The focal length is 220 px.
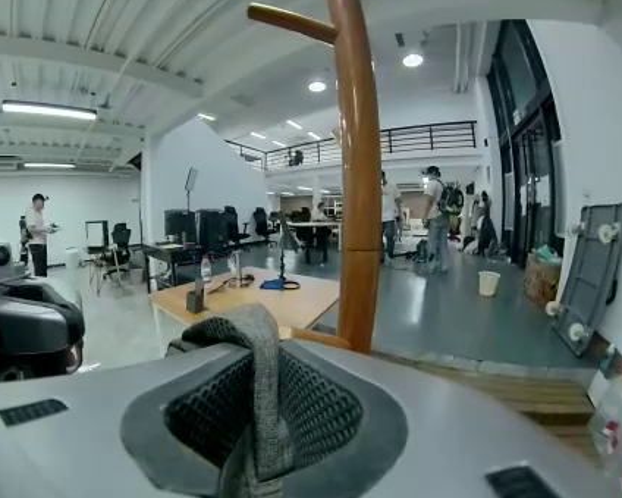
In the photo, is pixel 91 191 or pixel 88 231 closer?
pixel 88 231

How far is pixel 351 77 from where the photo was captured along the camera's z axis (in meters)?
0.147

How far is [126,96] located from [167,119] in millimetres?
712

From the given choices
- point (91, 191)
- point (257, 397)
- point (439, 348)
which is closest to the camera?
point (257, 397)

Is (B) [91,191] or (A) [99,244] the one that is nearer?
(A) [99,244]

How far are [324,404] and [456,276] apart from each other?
3644mm

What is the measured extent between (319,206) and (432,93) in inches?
156.49

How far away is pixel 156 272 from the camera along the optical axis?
3111mm

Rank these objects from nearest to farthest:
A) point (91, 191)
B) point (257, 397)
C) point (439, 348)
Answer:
1. point (257, 397)
2. point (439, 348)
3. point (91, 191)

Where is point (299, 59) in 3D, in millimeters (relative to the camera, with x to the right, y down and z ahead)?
(-44, -1729, 1648)

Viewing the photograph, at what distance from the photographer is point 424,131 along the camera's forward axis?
468.7cm

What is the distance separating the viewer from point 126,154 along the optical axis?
3601 mm

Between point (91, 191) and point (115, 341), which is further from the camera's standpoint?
point (91, 191)

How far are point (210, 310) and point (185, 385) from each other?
1.156m

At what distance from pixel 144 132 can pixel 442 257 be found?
5391mm

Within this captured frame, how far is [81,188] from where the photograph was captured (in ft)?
10.931

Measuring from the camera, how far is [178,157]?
11.470ft

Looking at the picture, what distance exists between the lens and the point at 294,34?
1441 mm

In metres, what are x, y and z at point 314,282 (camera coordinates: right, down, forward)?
(0.029, 0.245, 1.609)

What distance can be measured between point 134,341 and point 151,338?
19.3 centimetres

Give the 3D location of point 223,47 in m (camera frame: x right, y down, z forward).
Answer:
(-0.781, -1.967, 1.573)

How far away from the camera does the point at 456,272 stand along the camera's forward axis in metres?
3.177

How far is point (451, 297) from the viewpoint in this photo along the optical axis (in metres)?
2.378
